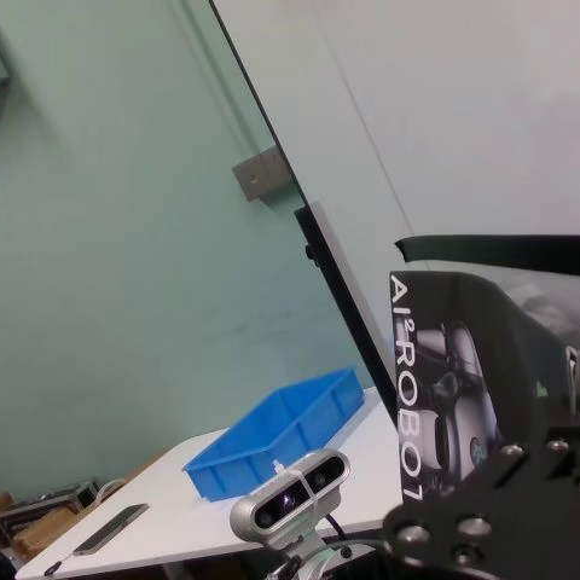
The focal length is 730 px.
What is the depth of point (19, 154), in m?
1.865
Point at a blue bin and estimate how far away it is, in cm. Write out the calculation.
Pixel: (239, 470)
Edge pixels: (194, 484), (357, 382)
Apparent span = √((357 - 194)² + (484 - 382)²) = 192 px
Real span ≈ 39.1 cm
Distance from the camera = focal length × real span / apparent span = 730 × 39.1 / 192 = 148.7 cm
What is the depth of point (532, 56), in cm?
22.7
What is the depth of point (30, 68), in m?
1.750
